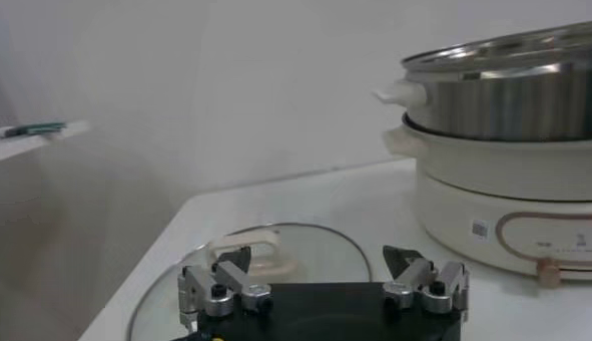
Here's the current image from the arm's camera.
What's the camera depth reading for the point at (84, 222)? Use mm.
765 mm
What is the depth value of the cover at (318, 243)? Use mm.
459 mm
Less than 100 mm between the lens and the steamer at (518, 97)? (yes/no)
no
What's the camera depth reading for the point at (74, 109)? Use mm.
678 mm
